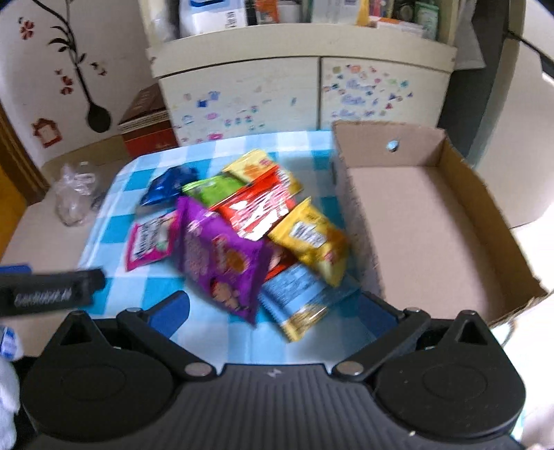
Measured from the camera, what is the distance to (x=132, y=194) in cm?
38.4

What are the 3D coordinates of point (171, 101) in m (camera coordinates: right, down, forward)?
(-0.174, -0.225, 0.378)

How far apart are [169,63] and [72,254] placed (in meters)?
0.702

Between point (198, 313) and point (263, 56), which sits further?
point (263, 56)

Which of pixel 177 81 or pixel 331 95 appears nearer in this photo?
pixel 177 81

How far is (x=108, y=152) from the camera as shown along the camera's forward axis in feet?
3.026

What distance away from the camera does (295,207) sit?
0.913ft

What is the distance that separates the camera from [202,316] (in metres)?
0.249

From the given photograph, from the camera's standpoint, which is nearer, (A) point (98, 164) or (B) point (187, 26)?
(B) point (187, 26)

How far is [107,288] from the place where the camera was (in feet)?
0.912

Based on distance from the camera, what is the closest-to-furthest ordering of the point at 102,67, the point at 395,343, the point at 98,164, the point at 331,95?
the point at 395,343 < the point at 331,95 < the point at 102,67 < the point at 98,164

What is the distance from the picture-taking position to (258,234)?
257 millimetres

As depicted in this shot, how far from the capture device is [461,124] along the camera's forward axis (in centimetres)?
42.0

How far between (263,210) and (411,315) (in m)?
0.199

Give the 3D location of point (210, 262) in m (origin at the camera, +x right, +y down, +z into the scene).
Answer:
(-0.057, 0.028, 0.231)

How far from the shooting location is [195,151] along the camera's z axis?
1.421 ft

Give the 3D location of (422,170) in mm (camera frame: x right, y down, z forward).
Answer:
(233, -96, 347)

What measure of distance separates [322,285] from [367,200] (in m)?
0.140

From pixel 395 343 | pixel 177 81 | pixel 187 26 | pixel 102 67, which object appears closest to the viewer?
pixel 395 343

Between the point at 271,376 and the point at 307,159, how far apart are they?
0.373m

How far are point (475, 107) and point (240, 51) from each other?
472mm

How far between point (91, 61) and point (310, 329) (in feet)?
3.504

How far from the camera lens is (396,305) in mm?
232
